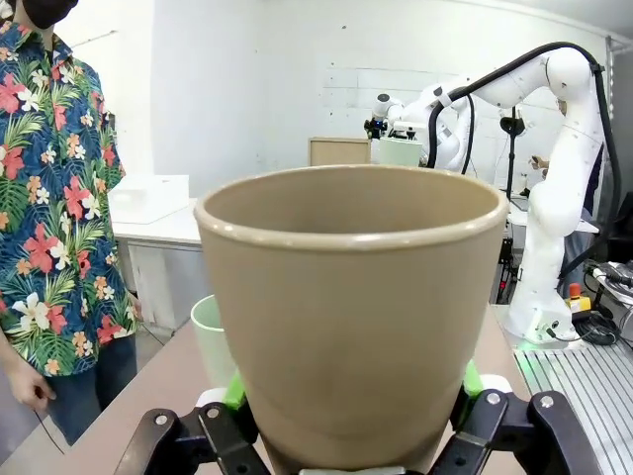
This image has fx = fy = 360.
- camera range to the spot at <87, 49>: 7 feet
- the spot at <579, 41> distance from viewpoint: 9 feet
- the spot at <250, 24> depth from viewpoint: 10 feet
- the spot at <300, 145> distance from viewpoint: 12 feet
